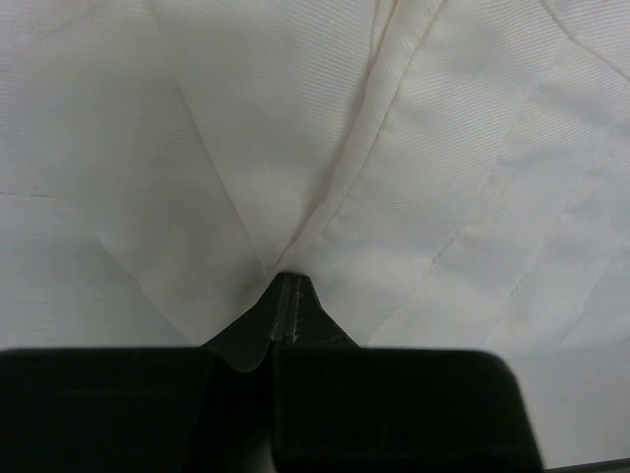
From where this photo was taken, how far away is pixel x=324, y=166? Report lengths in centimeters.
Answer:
12.8 centimeters
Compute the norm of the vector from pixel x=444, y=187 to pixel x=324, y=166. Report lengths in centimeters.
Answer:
4.7 centimeters
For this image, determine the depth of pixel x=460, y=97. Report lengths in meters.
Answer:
0.125 meters
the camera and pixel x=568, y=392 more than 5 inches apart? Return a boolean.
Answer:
true
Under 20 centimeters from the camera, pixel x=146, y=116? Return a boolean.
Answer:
true
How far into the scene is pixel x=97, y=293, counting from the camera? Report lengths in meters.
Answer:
0.137 meters
